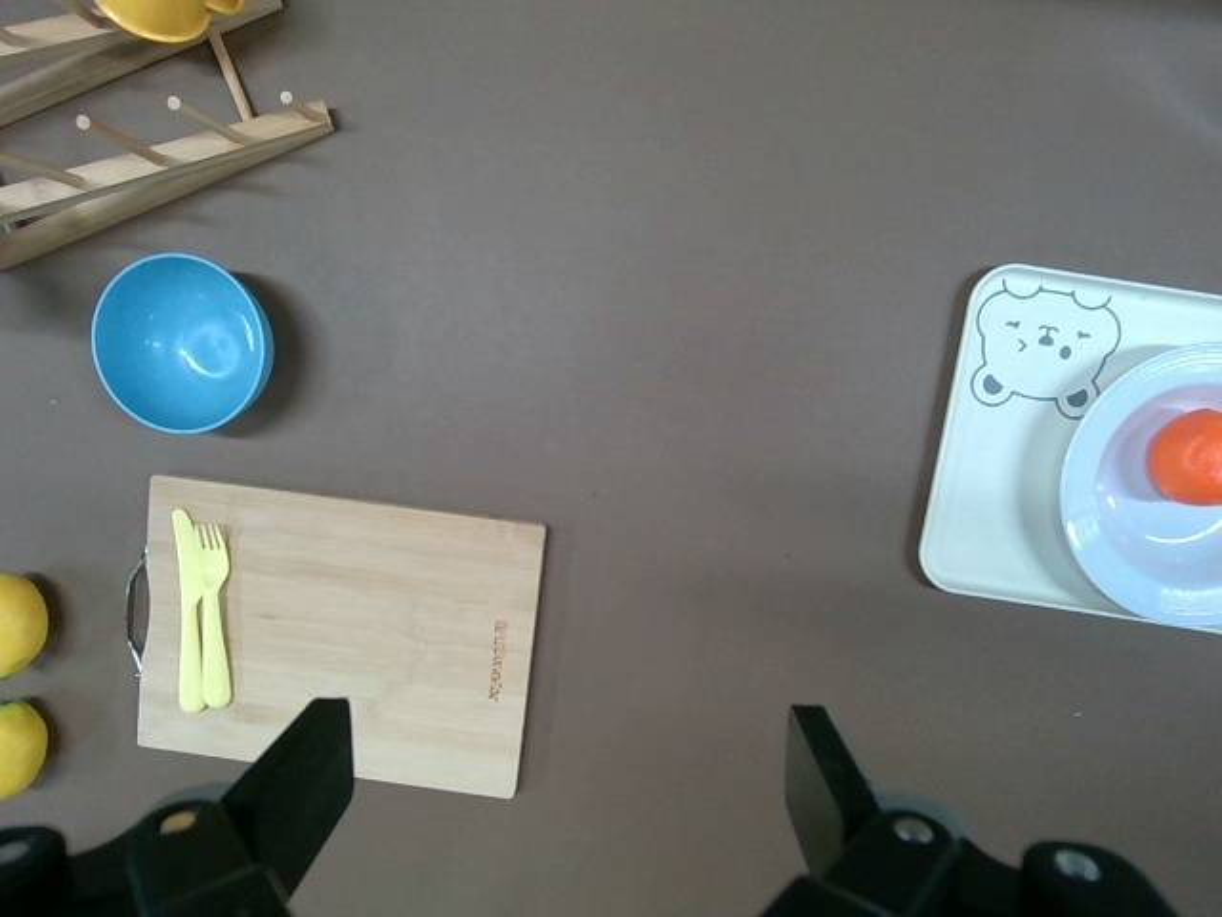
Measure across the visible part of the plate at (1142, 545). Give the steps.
Real span ≈ 20.4 cm
Opposite edges: (1140, 363), (1140, 614)
Apparent span = 614 - 363 = 251 px
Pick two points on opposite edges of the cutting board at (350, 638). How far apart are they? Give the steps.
Real span ≈ 32.4 cm
Opposite edges: (149, 613), (529, 661)
Apparent span = √((529 - 149)² + (661 - 613)²) = 383 px
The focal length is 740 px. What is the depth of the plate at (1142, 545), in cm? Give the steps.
Depth = focal length × real span / apparent span = 740 × 20.4 / 251 = 60.1 cm
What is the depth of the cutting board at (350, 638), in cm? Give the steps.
Depth = focal length × real span / apparent span = 740 × 32.4 / 383 = 62.6 cm
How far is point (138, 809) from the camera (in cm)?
65.0
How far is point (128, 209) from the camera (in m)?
0.58
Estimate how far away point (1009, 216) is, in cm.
58.2
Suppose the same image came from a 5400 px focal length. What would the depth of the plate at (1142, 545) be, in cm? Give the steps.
Depth = focal length × real span / apparent span = 5400 × 20.4 / 251 = 438.9 cm
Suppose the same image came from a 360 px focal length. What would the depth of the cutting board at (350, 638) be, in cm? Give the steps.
Depth = focal length × real span / apparent span = 360 × 32.4 / 383 = 30.5 cm
